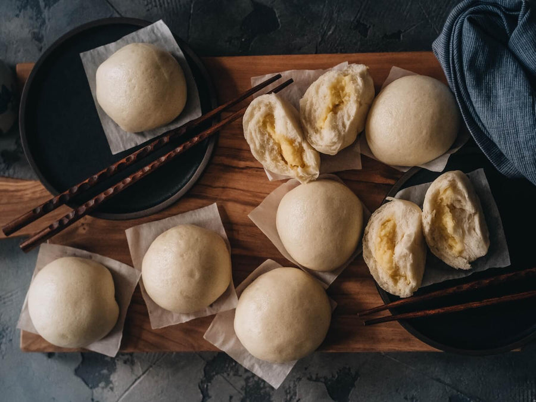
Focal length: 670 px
### What depth does the camera see the split steamed bun at (x=454, y=220) at?
1: 12.1 cm 2: 23.9 cm 3: 47.3 cm
3

### Looking at this photo, what's the depth of the wooden chopstick at (x=131, y=181)?
1: 74.1 cm 2: 21.7 cm 3: 32.7 cm 4: 49.2 cm
4

### Kindly provide the distance between the split steamed bun at (x=454, y=220) and the fluffy white bun dough at (x=283, y=315).
1: 87.4 cm 2: 25.7 cm 3: 14.0 cm 4: 47.4 cm
3

### Give me the depth of the black ceramic plate at (x=82, y=132).
1: 24.8 cm 2: 223.7 cm 3: 107.5 cm 4: 51.6 cm
4

### So how far away from us is the white parchment paper liner at (x=107, y=50) in this picture?
1: 27.3 cm 2: 51.4 cm
2

